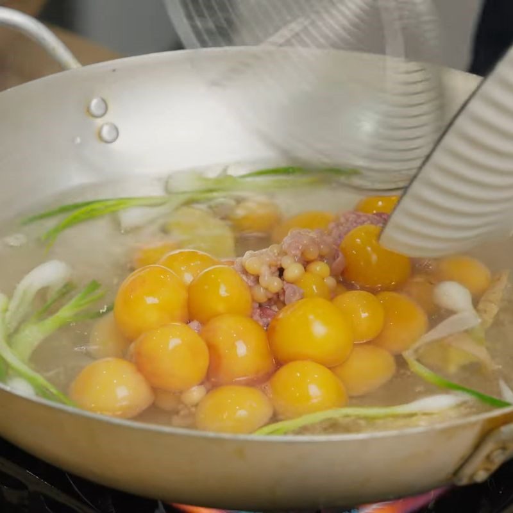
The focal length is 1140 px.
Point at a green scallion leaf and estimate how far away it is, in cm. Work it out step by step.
Position in the image: (100, 212)
Edges: (42, 235), (168, 197)
Size in pixels = sqrt((168 - 42)**2 + (235 - 197)**2) = 132 px
True size ~ 5.8 cm
Distance from the camera = focal length * true size / size in pixels = 1140 * 5.8 / 132 = 50.1 cm
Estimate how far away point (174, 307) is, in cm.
40.5
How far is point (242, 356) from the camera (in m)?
0.391
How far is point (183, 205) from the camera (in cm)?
50.9
